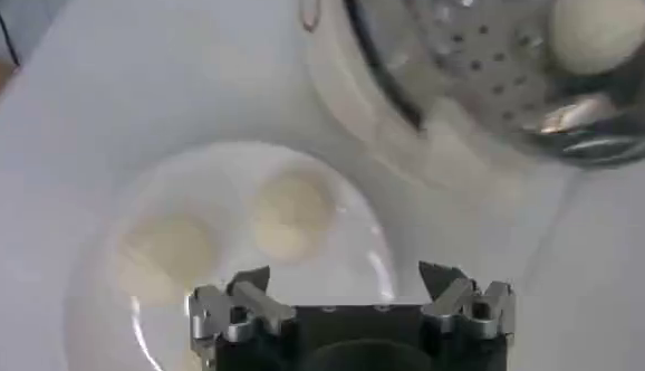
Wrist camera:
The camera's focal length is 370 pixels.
What's the depth of the steamer at <506, 76> in this frame?
(A) 2.256 metres
(B) 0.303 metres
(C) 1.156 metres
(D) 0.592 metres

B

Given 0.3 metres, is the spot at pixel <319, 206> nearer the camera than that?
(A) Yes
(B) No

B

Please determine whether the spot at pixel <414, 221> is closer to the camera than the spot at pixel <394, 1>.
(A) No
(B) Yes

A

The spot at pixel <627, 295> is how far from the camera?
(A) 0.885 metres
(B) 0.437 metres

B

What is the distance between the camera and the spot at pixel <100, 0>?
(A) 0.583 metres
(B) 0.328 metres

B

